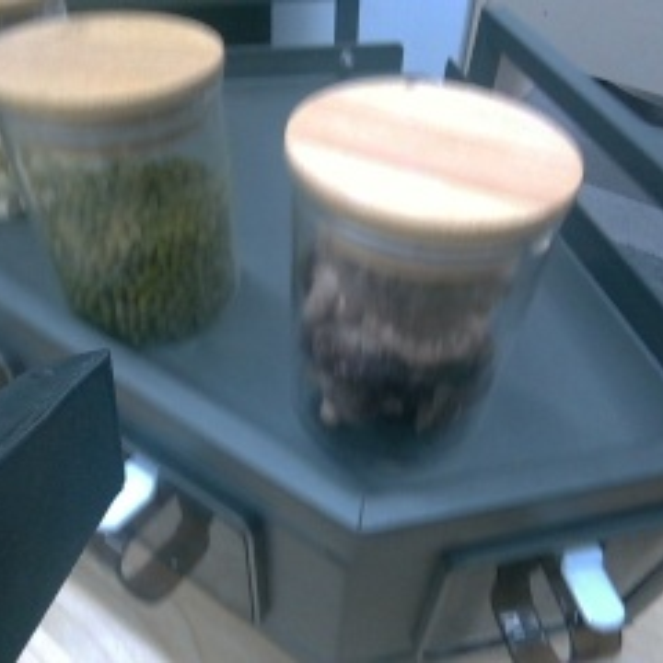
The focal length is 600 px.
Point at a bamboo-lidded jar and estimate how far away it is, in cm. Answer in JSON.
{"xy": [437, 172], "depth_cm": 12.4}
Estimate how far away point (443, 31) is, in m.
1.39
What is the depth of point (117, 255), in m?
0.17
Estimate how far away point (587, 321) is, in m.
0.22
